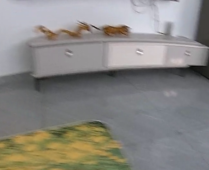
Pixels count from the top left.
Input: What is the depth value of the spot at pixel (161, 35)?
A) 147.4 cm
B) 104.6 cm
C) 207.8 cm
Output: C) 207.8 cm
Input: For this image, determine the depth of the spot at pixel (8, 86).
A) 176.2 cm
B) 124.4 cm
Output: A) 176.2 cm
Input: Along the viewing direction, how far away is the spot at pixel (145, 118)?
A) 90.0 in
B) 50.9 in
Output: B) 50.9 in
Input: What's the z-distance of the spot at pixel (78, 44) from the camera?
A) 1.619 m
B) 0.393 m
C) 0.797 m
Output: A) 1.619 m
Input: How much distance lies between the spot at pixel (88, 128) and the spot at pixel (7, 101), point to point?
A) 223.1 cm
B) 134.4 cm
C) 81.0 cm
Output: B) 134.4 cm
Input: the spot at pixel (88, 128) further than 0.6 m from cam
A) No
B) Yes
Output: A) No
